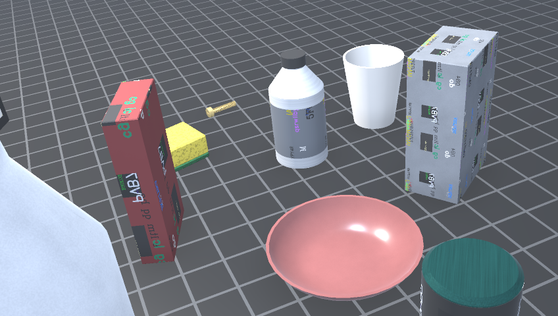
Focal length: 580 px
What distance is the spot at (140, 170) from the camera at, in inches? Tell me briefly.
21.7 inches, roughly.

Can you tell how far the bottle at (298, 113) is from the camera, in inches? Answer in a sentence.
I'd say 27.5 inches.

Say the depth of the box at (449, 110). Report lengths in inches. Answer in a sentence.
That's 23.4 inches.

Give me the depth of the spot at (311, 237). Report lengths in inches. Answer in a sentence.
Its depth is about 24.1 inches.

Are the camera and the bolt at (220, 108) more than 20 inches apart? Answer yes or no.
yes

